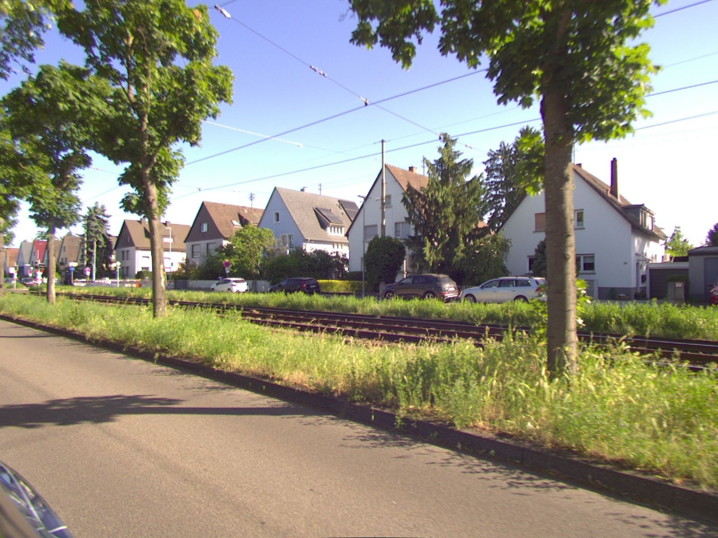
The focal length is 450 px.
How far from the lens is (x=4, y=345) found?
10463mm

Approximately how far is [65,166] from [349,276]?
23448 millimetres

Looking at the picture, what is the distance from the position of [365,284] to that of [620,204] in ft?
61.8

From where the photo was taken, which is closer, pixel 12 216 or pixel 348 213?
pixel 12 216

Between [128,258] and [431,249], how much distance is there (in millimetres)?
68271

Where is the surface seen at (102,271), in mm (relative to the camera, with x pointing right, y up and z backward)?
(-45057, -525, -80595)

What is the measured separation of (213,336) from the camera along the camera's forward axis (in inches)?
331

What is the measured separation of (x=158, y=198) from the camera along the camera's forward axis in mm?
11730

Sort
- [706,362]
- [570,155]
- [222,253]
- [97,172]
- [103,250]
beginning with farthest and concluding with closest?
1. [103,250]
2. [222,253]
3. [97,172]
4. [706,362]
5. [570,155]

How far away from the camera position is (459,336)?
448 inches

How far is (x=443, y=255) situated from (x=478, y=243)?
2594 mm

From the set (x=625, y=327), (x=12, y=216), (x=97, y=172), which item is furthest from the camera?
(x=12, y=216)

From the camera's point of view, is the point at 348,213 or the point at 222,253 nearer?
the point at 222,253

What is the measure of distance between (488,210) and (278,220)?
88.3 feet

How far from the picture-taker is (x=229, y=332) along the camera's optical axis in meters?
9.46

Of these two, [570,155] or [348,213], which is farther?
[348,213]

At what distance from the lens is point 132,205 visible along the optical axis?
11328 millimetres

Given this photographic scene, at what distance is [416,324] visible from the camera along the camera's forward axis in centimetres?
1529

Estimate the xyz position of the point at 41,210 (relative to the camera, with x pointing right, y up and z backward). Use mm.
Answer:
(-12371, 2235, -18004)

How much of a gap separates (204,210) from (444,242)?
140 ft

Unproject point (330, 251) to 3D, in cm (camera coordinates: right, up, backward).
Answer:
(-304, 188, -4961)

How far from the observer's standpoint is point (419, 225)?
30.4 meters

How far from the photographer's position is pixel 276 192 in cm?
5006
